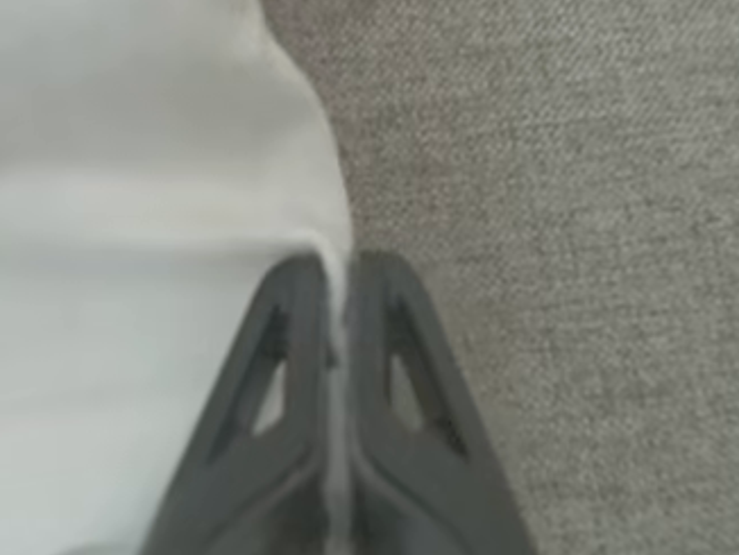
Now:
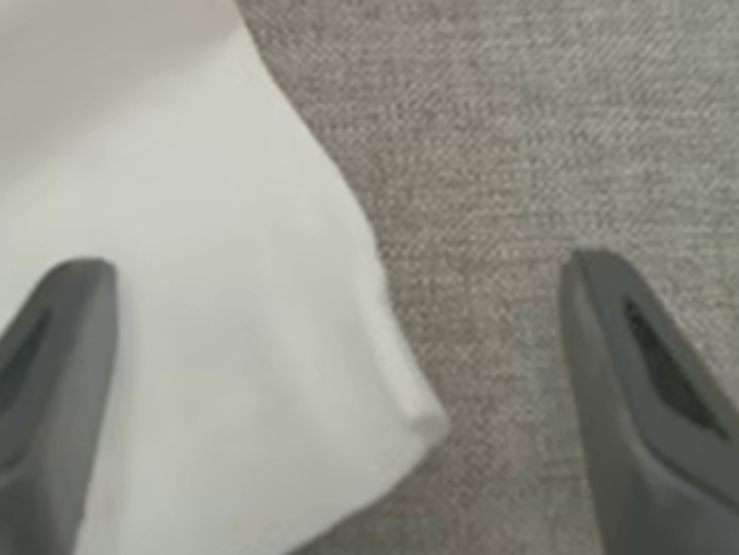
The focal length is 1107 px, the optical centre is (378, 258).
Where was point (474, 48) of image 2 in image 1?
out of view
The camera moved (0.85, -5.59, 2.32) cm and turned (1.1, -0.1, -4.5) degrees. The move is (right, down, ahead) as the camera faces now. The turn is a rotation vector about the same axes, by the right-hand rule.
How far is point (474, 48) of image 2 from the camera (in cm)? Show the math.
In image 1: out of view, so can't triangulate
Estimated depth ≈ 12.9 cm
